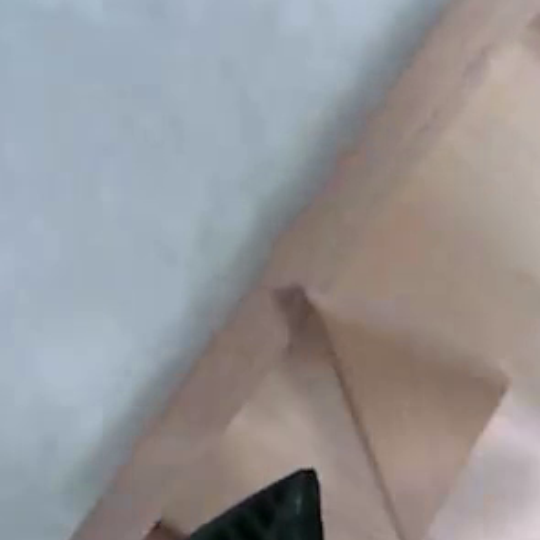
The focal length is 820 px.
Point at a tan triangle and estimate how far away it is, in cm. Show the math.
Pixel: (425, 403)
Opposite edges: (360, 432), (502, 378)
Size in pixels = √((502 − 360)² + (432 − 378)²) = 152 px
Actual size ≈ 2.5 cm
Depth = focal length × actual size / size in pixels = 820 × 2.5 / 152 = 13.5 cm
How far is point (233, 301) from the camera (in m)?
0.13
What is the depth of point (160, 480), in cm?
13.6
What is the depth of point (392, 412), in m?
0.14
